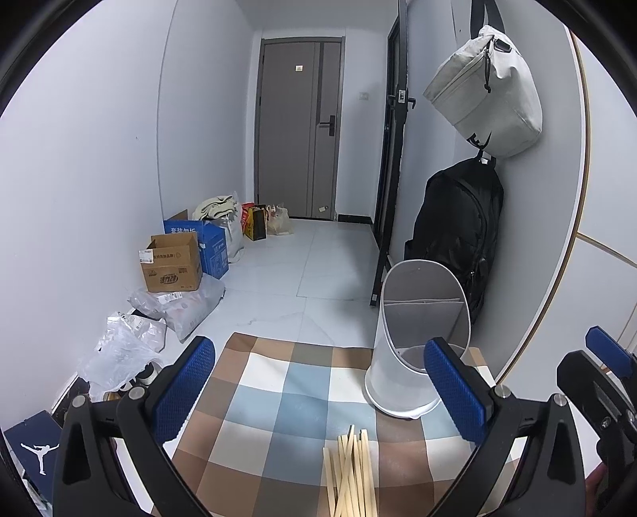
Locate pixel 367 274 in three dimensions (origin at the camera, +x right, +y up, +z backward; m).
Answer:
(0.307, -0.020, -1.507)

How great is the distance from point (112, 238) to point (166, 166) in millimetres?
530

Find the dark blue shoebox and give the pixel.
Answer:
[30, 449]

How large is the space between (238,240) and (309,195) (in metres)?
1.150

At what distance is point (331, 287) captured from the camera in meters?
1.361

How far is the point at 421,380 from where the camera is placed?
225 millimetres

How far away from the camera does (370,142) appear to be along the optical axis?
6.947 ft

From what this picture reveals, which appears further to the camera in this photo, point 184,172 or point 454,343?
point 184,172

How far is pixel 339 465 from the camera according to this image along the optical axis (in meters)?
0.211

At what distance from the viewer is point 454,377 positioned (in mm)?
76

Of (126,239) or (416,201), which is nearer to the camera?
(126,239)

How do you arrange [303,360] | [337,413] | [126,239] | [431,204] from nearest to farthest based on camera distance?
[337,413] → [303,360] → [431,204] → [126,239]

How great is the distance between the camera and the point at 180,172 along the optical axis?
121.1cm

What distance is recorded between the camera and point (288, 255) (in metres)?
1.694

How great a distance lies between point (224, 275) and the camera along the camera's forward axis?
4.585 ft

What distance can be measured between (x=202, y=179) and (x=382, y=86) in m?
1.867

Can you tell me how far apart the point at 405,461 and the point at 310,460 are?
0.362 ft

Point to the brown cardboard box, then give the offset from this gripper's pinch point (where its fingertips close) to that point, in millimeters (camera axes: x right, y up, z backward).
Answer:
[172, 265], offset (-630, 63, -804)

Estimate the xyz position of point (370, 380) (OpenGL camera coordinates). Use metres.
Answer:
(0.070, -0.147, -0.302)
